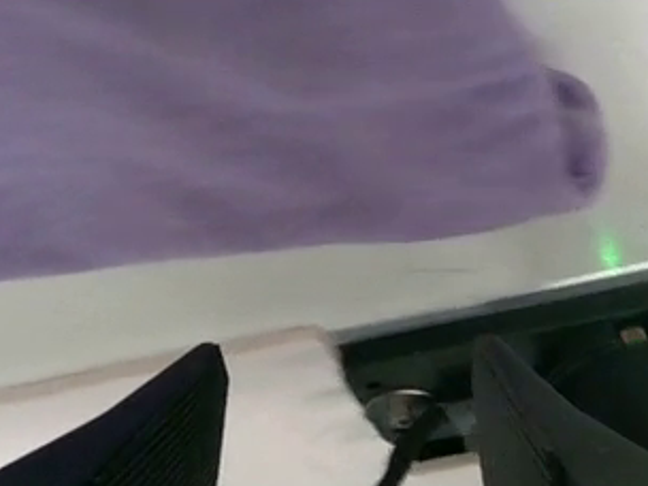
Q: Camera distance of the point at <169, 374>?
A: Approximately 12.9 cm.
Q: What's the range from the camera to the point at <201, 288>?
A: That's 26.1 cm.
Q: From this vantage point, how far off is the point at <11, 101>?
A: I'd say 19.4 cm.
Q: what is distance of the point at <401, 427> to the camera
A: It's roughly 33.5 cm from the lens.
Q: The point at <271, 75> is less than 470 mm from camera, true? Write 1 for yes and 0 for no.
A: 1
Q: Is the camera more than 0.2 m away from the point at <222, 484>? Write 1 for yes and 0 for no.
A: 1
